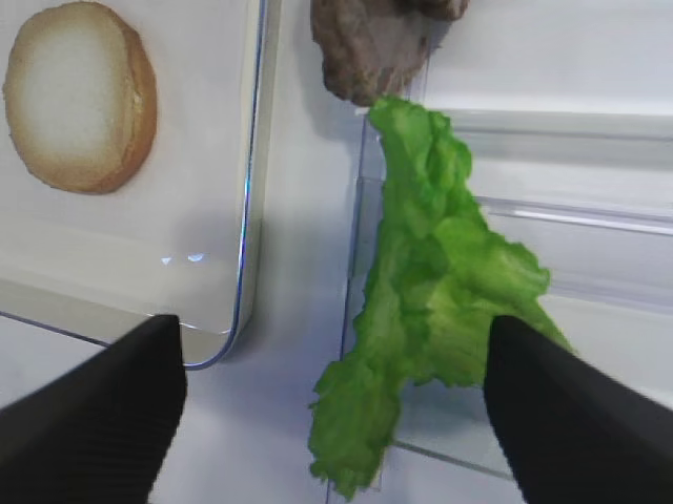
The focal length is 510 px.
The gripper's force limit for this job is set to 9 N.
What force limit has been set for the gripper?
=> The gripper's force limit is set to 9 N.
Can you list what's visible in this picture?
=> There is a green lettuce leaf, a round bun-like piece in a clear-edged tray, a brown meat-like piece, pale surfaces with clear edges, and two dark gripper fingers.
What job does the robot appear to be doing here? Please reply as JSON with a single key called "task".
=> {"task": "handling food items, apparently to put together a burger or sandwich"}
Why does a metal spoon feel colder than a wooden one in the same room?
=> Metal conducts heat away from your hand faster than wood does, so it feels colder even at the same temperature.
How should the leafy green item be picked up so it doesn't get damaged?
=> Grip it gently with light pressure, since a leaf can tear or crush easily.
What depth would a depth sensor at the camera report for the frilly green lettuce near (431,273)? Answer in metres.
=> About 0.135 m.
